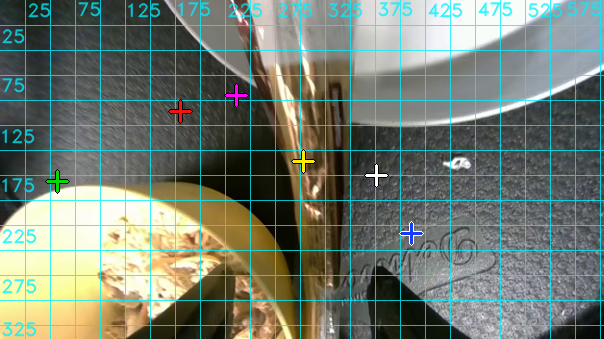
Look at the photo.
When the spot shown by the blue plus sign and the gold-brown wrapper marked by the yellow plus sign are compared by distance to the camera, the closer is the gold-brown wrapper marked by the yellow plus sign.
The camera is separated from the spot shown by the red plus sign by 13.5 cm.
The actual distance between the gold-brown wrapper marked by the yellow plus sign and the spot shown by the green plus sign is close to 15.3 cm.
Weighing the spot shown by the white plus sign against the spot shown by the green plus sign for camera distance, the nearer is the spot shown by the white plus sign.
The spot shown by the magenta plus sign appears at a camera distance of 12.8 cm.
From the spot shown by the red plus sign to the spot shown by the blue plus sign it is 11.2 cm.
